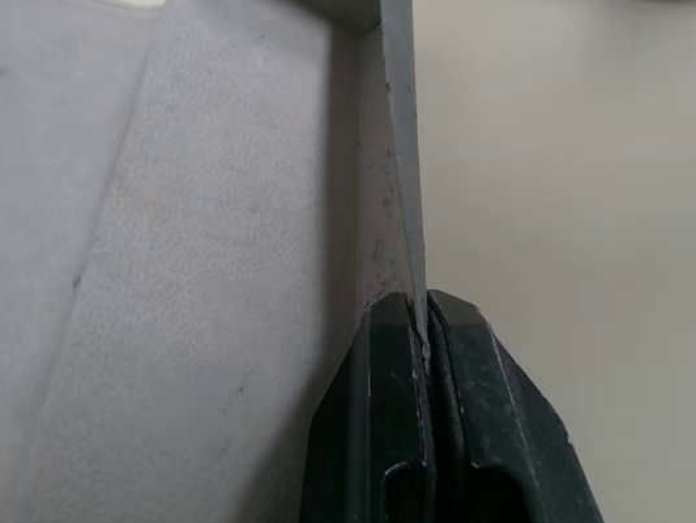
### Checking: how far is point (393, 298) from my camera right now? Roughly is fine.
The camera is separated from point (393, 298) by 9 centimeters.

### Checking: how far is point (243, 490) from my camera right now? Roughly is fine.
The camera is separated from point (243, 490) by 8 centimeters.

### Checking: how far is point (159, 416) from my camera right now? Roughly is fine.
The camera is separated from point (159, 416) by 8 centimeters.

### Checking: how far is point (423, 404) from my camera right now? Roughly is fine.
The camera is separated from point (423, 404) by 6 centimeters.

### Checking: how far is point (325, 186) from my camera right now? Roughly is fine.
The camera is separated from point (325, 186) by 12 centimeters.

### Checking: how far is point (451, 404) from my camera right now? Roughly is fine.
The camera is separated from point (451, 404) by 6 centimeters.

